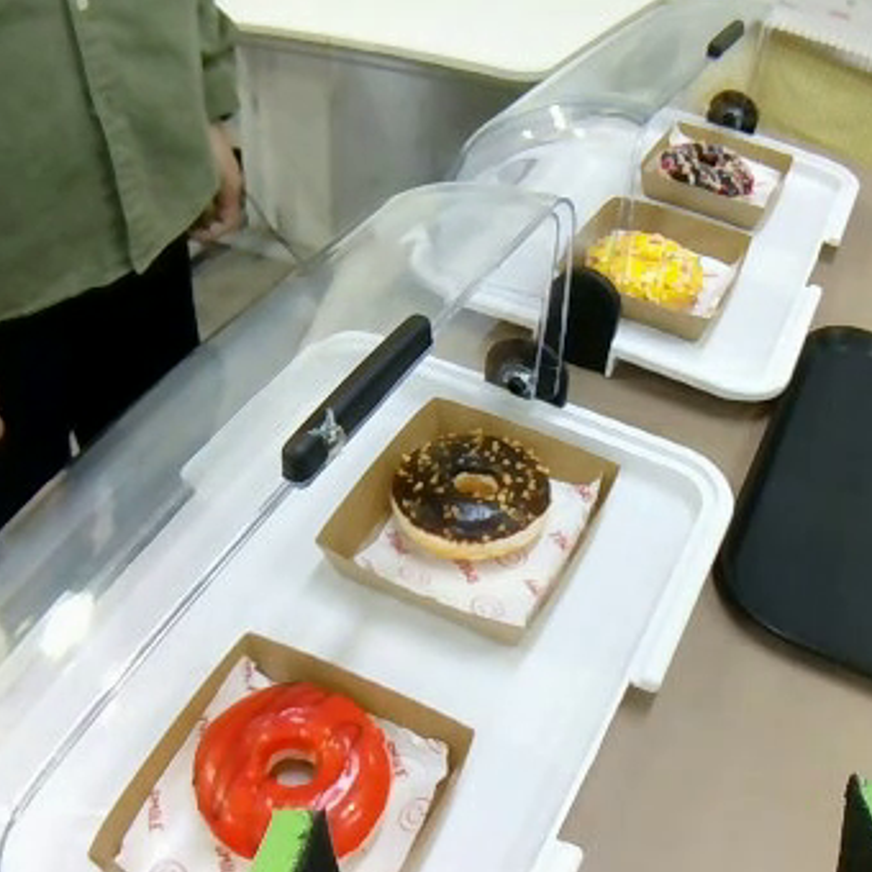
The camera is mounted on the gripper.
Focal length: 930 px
<question>Tap the red donut at (298, 721) on its left side, camera view. Does the red donut at (298, 721) end up closer or farther, relative to the chocolate donut at (470, 491)?</question>
<answer>closer</answer>
<question>If the picture were rotated 90 degrees clockwise, would the chocolate donut at (470, 491) appear above or below the red donut at (298, 721)?</question>
<answer>below</answer>
